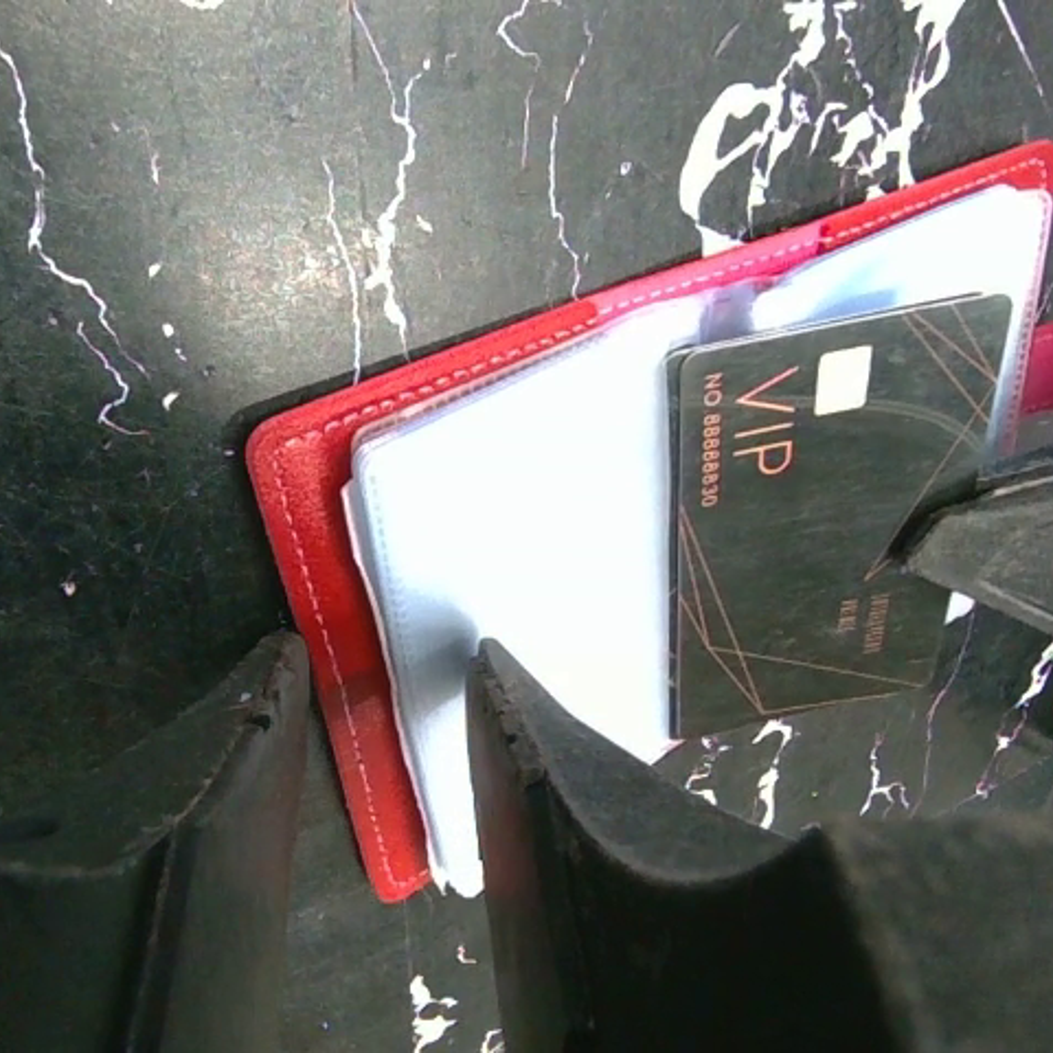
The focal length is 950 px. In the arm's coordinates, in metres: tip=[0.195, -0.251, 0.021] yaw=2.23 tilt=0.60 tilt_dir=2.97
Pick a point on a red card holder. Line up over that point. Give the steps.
Red card holder: pixel (295, 448)
Spot straight below the gripper: (380, 645)
Error right in the image ≈ -0.011 m
Error up in the image ≈ 0.035 m
Image right, in the arm's axes = (cos(yaw), sin(yaw)) = (cos(2.23), sin(2.23)) = (-0.612, 0.790)
Image up, in the arm's axes = (-sin(yaw), cos(yaw)) = (-0.790, -0.612)
Move = error right × image right + error up × image up = -0.011 × (-0.612, 0.790) + 0.035 × (-0.790, -0.612) = (-0.021, -0.030) m
Goal = tip + move = (0.195, -0.251) + (-0.021, -0.030) = (0.174, -0.281) m
Distance to move = √((-0.021)² + (-0.030)²) = 0.037 m
Lined up to begin with (within 0.02 m)? 0.037 ≥ 0.02, so no
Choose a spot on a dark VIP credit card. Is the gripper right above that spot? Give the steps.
Dark VIP credit card: pixel (830, 415)
Spot straight below the gripper: (380, 645)
Error right in the image ≈ 0.077 m
Error up in the image ≈ 0.030 m
Image right, in the arm's axes = (cos(yaw), sin(yaw)) = (cos(2.23), sin(2.23)) = (-0.612, 0.790)
Image up, in the arm's axes = (-sin(yaw), cos(yaw)) = (-0.790, -0.612)
Move = error right × image right + error up × image up = 0.077 × (-0.612, 0.790) + 0.030 × (-0.790, -0.612) = (-0.071, 0.042) m
Goal = tip + move = (0.195, -0.251) + (-0.071, 0.042) = (0.124, -0.209) m
Distance to move = √((-0.071)² + 0.042²) = 0.082 m
Lined up (within 0.02 m)? 0.082 ≥ 0.02, so no
